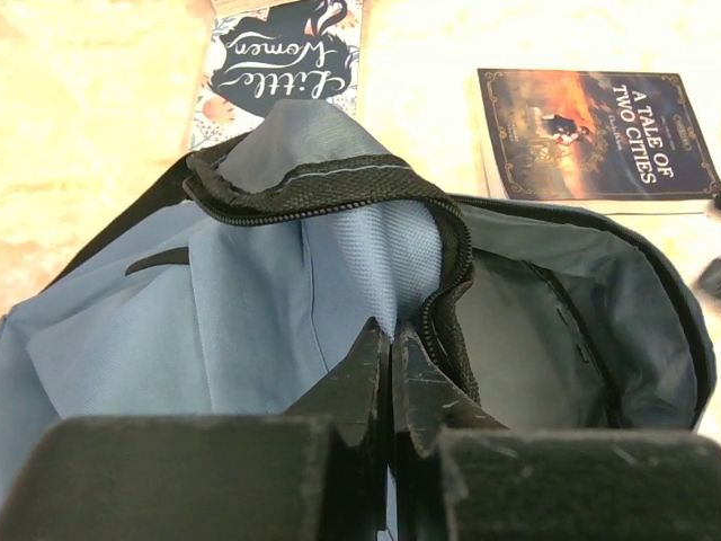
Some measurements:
### Which one is deeper in the image, pixel [163, 401] or pixel [248, 111]?
A) pixel [163, 401] B) pixel [248, 111]
B

### How far is pixel [701, 142] from where the picture was taken?
A) 17.0 inches B) 29.7 inches
A

### How far apart are pixel [163, 401] and pixel [701, 142] in real space, point to point?
A) 10.3 inches B) 19.3 inches C) 36.2 inches
B

### 20 inches: is pixel [219, 112] farther than that from the camera?
A) No B) Yes
A

### At what distance from the camera does pixel [555, 187] appear?
A) 28.6 inches B) 15.7 inches C) 52.3 inches
B

### Judge whether pixel [67, 173] lies more than 10 inches away from the camera.
A) No B) Yes
B

### What's the depth to pixel [132, 83]?
A) 17.1 inches B) 11.0 inches C) 26.8 inches
A

